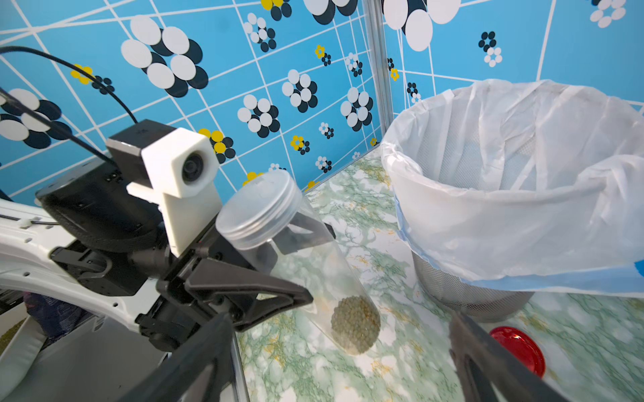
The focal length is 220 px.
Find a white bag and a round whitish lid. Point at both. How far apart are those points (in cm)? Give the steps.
White bag: at (513, 165), depth ≈ 35.2 cm
Round whitish lid: at (260, 210), depth ≈ 12.6 cm
Offset in the image plane ≈ 32.5 cm
Depth offset = 35.2 − 12.6 = 22.6 cm
Straight-line distance = √(offset in the image plane² + depth offset²) = √(32.5² + 22.6²) = 39.6 cm
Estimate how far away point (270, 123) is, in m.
0.653
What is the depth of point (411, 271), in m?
0.445
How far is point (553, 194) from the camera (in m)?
0.173
